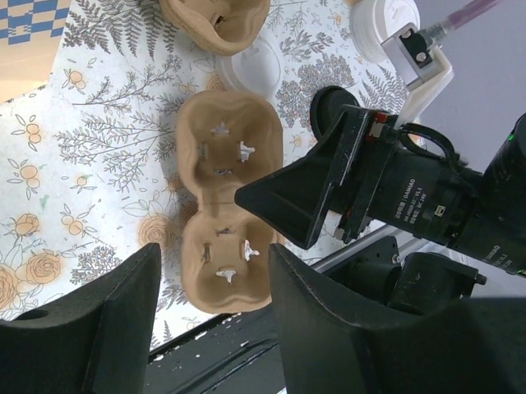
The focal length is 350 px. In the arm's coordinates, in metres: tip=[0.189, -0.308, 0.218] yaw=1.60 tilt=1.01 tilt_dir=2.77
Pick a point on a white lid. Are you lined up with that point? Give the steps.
White lid: pixel (249, 70)
Going straight down, the gripper lands at: (98, 224)
Error right in the picture ≈ 0.161 m
Error up in the picture ≈ 0.173 m
Picture right, in the arm's axes = (cos(yaw), sin(yaw)) = (cos(1.60), sin(1.60)) = (-0.029, 1.000)
Picture up, in the arm's axes = (-sin(yaw), cos(yaw)) = (-1.000, -0.029)
Move = error right · picture right + error up · picture up = 0.161 · (-0.029, 1.000) + 0.173 · (-1.000, -0.029) = (-0.178, 0.156) m
Target = tip + move = (0.189, -0.308) + (-0.178, 0.156) = (0.011, -0.152) m
Distance to move = √((-0.178)² + 0.156²) = 0.237 m
Lined up (within 0.02 m)? 0.237 ≥ 0.02, so no
